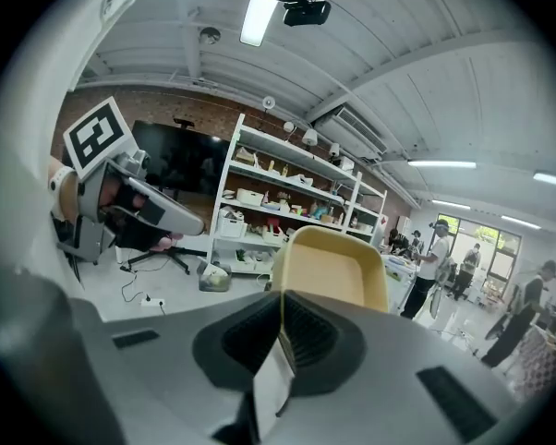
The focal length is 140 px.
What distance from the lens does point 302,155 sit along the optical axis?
1774 millimetres

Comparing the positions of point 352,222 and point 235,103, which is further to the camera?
point 352,222

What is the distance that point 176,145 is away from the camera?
4.316 ft

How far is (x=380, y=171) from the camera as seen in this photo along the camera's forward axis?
9.369 ft

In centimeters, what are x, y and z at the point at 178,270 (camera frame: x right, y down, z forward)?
(-128.1, 62.5, 153.6)

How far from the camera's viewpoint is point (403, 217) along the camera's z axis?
408.3 centimetres

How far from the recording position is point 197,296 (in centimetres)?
127.3

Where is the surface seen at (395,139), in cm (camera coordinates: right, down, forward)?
(195.1, -137.8, 169.7)

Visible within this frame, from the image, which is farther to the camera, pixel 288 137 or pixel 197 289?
pixel 288 137

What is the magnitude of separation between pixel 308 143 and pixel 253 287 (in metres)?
2.116

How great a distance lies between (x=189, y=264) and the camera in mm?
1754

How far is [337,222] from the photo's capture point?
221.7 cm

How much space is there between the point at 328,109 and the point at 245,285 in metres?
2.779

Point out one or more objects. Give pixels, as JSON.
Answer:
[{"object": "container", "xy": [332, 268]}]

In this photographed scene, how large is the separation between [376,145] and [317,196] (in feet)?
4.820

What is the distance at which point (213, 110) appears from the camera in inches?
67.26

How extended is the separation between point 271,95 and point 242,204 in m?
2.017

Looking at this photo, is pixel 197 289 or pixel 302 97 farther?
pixel 302 97
